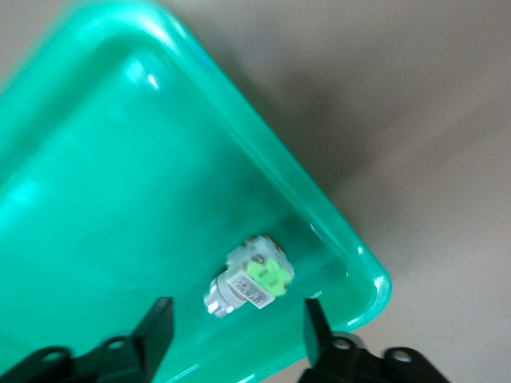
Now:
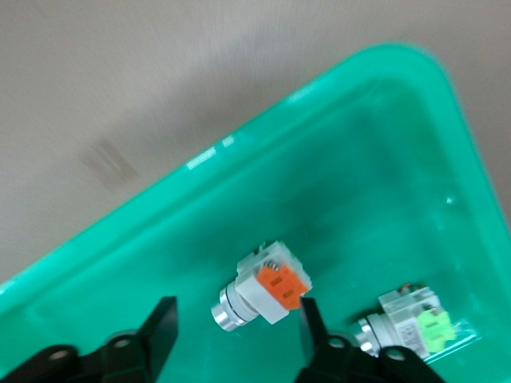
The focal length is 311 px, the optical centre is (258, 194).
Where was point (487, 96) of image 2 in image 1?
[281, 43]
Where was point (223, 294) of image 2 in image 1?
moved
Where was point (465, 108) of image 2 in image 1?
[262, 59]
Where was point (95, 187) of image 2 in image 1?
out of view
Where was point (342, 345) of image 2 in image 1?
on the gripper
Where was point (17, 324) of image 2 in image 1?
out of view
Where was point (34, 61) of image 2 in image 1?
out of view
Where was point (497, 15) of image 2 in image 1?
out of view
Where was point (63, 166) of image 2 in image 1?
out of view
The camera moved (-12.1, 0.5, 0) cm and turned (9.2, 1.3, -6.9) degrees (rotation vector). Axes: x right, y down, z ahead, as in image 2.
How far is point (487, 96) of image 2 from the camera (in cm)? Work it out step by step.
Match in image 1: (281, 43)
Lens distortion: small
Without the rotation = (281, 43) rotated by (-9.2, -1.3, 6.9) degrees = (287, 104)
Parallax in x = 287 − 487 = -200 px
Pixels from centre = 287 − 258 = 29 px
Depth = (focal length × move right − pixels from centre × move ahead) / parallax = (311 × (-12.1) − 29 × 0) / (-200) = (-3763.1 − 0) / (-200) = -3763.1 / (-200) = 18.8 cm
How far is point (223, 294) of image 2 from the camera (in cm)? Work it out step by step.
Match in image 1: it moved, so can't triangulate
Estimated depth ≈ 20.4 cm
